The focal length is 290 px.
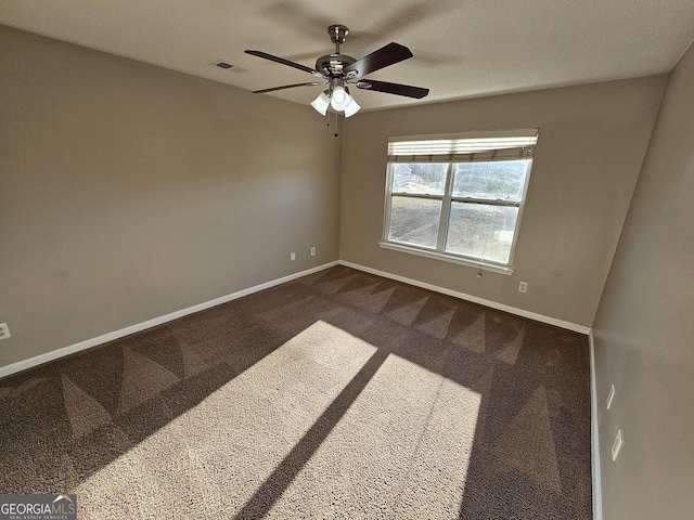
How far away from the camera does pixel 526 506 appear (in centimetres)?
139

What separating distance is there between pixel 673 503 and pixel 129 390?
2.70 metres

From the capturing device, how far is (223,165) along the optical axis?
3.05 m

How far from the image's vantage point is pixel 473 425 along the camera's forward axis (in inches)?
72.5

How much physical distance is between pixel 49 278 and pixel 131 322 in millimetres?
709

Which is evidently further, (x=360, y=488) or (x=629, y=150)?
(x=629, y=150)

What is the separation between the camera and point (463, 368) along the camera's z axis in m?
2.37

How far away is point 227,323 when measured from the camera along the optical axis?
2.93m

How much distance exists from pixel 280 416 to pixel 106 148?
95.7 inches

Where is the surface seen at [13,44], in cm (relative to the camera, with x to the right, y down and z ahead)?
(-211, -136, 183)

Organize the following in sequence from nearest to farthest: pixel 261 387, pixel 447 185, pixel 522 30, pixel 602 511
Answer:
pixel 602 511
pixel 522 30
pixel 261 387
pixel 447 185

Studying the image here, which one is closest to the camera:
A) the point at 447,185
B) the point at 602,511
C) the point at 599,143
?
the point at 602,511

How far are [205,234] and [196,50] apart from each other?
5.36 ft

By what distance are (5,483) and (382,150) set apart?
13.7 feet

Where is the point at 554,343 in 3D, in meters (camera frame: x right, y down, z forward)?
(1.96, 0.79, 2.73)

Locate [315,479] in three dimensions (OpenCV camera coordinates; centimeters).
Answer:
(-16, 113, 148)

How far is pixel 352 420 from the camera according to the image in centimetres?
184

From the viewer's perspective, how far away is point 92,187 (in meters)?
2.27

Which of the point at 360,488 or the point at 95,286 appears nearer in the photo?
the point at 360,488

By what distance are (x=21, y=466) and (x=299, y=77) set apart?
3164mm

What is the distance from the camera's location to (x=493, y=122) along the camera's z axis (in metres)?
3.01

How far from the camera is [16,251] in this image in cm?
203

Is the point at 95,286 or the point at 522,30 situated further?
the point at 95,286
